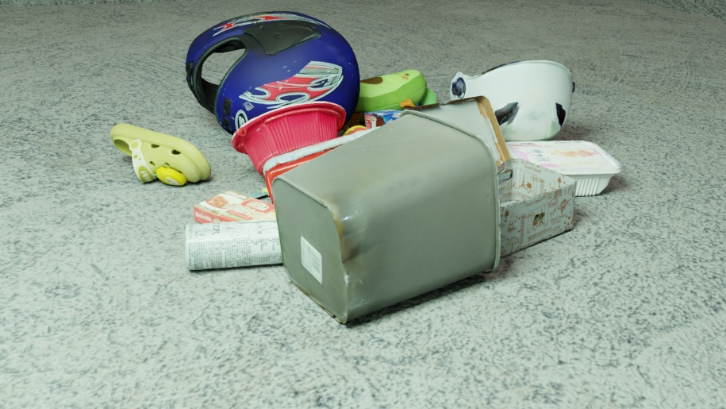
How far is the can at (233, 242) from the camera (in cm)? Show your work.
Edge pixels: (185, 248), (279, 241)
True size ≈ 12.3 cm
Size in the image = √((279 - 185)² + (248 - 241)²) = 94 px
Focal length ≈ 730 px
Distance from the camera = focal length · true size / size in the image = 730 · 12.3 / 94 = 95.5 cm
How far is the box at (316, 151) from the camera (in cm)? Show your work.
Edge pixels: (272, 200), (376, 127)
True size ≈ 19.7 cm
Size in the image = √((376 - 272)² + (200 - 127)²) = 127 px
Distance from the camera = focal length · true size / size in the image = 730 · 19.7 / 127 = 113.2 cm
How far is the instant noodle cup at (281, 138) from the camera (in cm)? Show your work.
Edge pixels: (243, 153), (339, 105)
True size ≈ 17.4 cm
Size in the image = √((339 - 243)² + (153 - 105)²) = 107 px
Distance from the camera = focal length · true size / size in the image = 730 · 17.4 / 107 = 118.7 cm
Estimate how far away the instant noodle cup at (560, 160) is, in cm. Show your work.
Edge pixels: (508, 141), (596, 194)
True size ≈ 17.2 cm
Size in the image = √((596 - 508)² + (194 - 141)²) = 103 px
Distance from the camera = focal length · true size / size in the image = 730 · 17.2 / 103 = 121.9 cm
